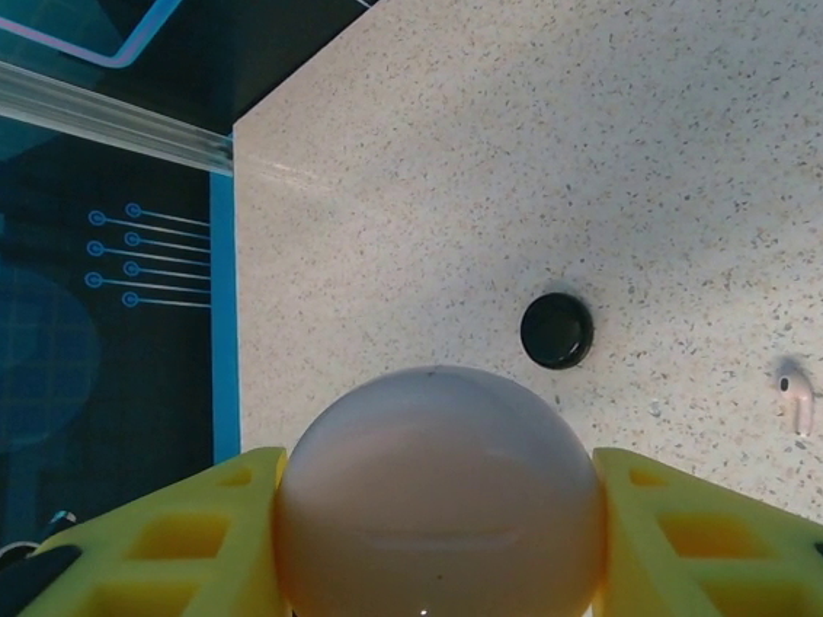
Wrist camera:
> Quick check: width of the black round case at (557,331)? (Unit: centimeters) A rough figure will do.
5 centimeters
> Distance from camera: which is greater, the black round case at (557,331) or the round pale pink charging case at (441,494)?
the black round case
